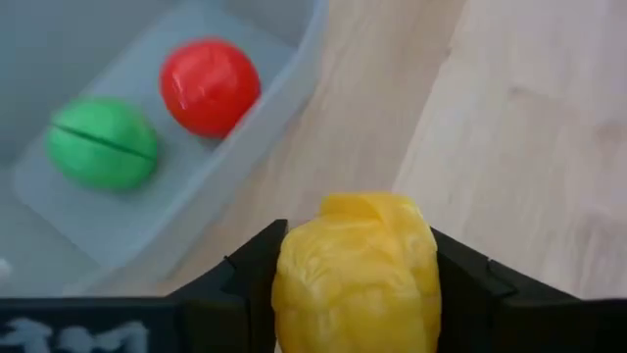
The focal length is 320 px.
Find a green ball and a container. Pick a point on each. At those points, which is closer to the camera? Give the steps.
Green ball: at (103, 148), depth ≈ 15.8 cm
Container: at (88, 47), depth ≈ 20.0 cm
Depths: 15.8 < 20.0
Closer: green ball
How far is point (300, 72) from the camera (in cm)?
17.6
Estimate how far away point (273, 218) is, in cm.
18.8
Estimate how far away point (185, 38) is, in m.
0.217
